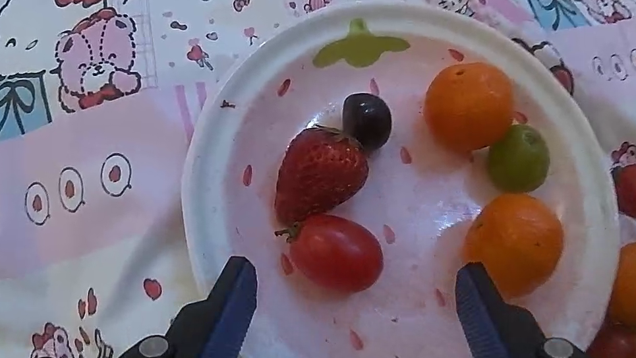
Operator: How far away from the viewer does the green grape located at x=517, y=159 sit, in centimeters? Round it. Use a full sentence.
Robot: In this image, the depth of the green grape located at x=517, y=159 is roughly 18 centimeters.
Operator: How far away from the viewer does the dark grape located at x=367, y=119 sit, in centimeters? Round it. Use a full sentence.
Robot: In this image, the depth of the dark grape located at x=367, y=119 is roughly 17 centimeters.
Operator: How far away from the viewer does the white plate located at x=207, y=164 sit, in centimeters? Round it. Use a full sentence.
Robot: In this image, the depth of the white plate located at x=207, y=164 is roughly 15 centimeters.
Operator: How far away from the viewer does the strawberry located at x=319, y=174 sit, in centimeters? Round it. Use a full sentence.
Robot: In this image, the depth of the strawberry located at x=319, y=174 is roughly 16 centimeters.
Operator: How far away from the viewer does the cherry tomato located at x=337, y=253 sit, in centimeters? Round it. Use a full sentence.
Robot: In this image, the depth of the cherry tomato located at x=337, y=253 is roughly 15 centimeters.
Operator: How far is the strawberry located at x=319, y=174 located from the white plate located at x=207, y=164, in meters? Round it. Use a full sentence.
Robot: Taking depth into account, the strawberry located at x=319, y=174 and the white plate located at x=207, y=164 are 0.04 meters apart.
